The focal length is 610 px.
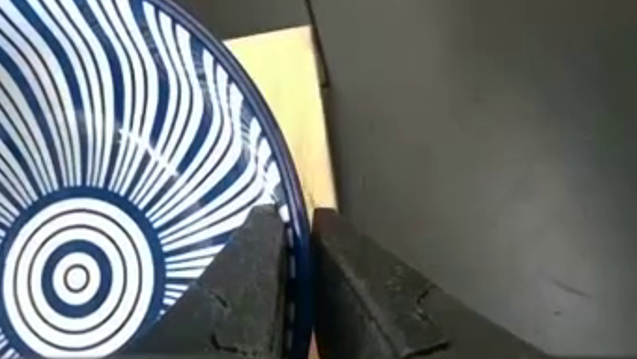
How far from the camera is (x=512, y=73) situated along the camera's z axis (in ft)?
0.898

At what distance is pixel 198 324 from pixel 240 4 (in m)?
0.256

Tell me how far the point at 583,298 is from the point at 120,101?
195mm

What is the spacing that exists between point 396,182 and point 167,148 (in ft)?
0.482

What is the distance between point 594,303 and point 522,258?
30mm

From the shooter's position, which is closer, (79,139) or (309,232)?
(309,232)

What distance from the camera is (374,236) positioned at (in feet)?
0.867

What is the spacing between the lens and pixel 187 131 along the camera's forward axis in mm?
136

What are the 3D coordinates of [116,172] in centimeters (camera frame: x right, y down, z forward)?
(-4.9, -0.2, 14.2)

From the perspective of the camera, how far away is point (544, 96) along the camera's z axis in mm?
270

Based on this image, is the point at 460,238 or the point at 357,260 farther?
the point at 460,238

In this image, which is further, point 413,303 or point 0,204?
point 0,204

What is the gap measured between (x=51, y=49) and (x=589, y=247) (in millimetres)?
214

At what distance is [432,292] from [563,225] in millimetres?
198

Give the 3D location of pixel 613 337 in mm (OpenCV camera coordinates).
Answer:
(108, 58, 246)

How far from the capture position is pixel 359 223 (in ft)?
0.873

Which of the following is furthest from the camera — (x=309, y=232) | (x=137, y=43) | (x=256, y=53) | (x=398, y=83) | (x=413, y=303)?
(x=398, y=83)

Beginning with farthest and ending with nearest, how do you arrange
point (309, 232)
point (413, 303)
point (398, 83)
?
point (398, 83)
point (309, 232)
point (413, 303)

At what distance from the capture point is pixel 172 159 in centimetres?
13.9

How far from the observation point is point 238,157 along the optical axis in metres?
0.133

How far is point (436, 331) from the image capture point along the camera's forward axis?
0.067 metres

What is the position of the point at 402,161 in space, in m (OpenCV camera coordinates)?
(0.035, -0.008, 0.270)

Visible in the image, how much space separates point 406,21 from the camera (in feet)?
0.935
